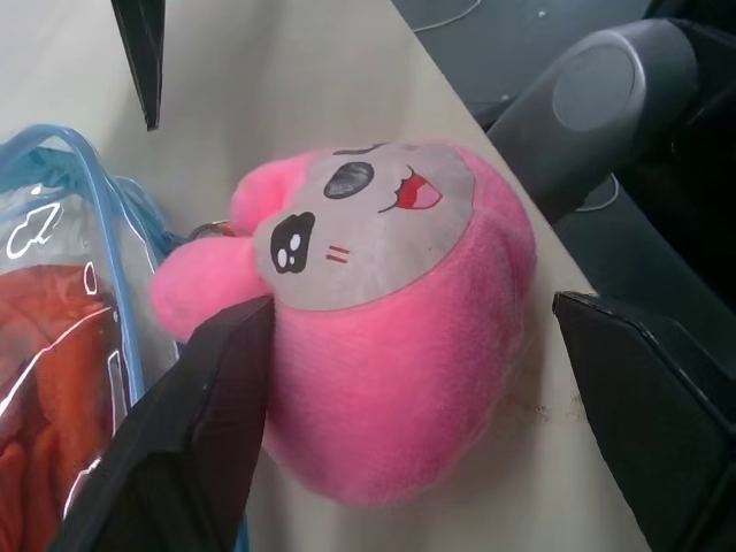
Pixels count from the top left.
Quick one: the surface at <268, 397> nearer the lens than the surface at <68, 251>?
yes
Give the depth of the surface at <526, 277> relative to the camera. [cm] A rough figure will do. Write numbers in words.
ten centimetres
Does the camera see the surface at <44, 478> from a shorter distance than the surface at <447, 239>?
no
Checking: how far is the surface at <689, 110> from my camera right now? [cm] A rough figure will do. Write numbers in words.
thirty centimetres
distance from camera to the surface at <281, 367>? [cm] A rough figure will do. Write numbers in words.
nine centimetres
